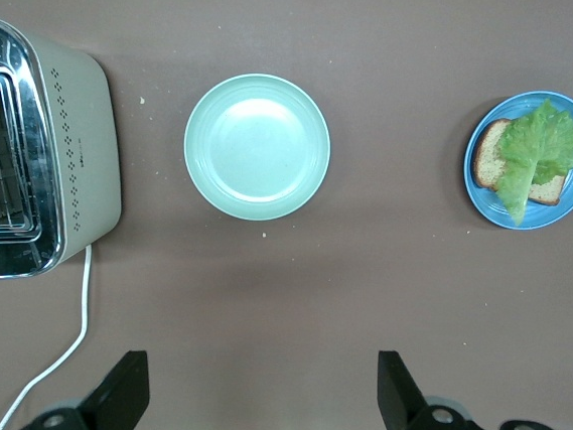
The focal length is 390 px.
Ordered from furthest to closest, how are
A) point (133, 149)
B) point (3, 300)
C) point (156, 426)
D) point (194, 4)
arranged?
point (156, 426), point (3, 300), point (133, 149), point (194, 4)

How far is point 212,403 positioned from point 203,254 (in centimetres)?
26.0

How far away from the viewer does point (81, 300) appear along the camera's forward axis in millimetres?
595

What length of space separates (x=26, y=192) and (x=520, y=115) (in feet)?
2.048

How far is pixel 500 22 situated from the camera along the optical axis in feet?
1.739

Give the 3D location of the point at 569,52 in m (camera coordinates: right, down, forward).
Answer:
(0.401, -0.230, 0.543)

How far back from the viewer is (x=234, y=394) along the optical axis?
2.114 feet

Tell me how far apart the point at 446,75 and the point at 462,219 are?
0.702 ft

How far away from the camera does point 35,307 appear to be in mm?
594

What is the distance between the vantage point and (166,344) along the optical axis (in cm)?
61.9

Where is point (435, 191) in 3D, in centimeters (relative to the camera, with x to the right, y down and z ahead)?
(22.3, -3.5, 58.1)

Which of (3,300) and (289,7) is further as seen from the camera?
(3,300)

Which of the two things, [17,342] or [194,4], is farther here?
[17,342]

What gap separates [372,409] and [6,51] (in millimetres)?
695

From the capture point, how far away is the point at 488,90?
55.1cm

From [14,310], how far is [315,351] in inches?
18.50

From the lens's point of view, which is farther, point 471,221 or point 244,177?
point 471,221

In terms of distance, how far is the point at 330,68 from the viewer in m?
0.534

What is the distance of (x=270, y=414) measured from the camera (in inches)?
25.85

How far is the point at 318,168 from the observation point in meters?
0.546

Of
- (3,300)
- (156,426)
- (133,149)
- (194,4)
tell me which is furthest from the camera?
(156,426)

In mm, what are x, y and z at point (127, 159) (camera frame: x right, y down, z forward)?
(-225, -78, 550)

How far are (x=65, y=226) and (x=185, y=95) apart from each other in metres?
0.240
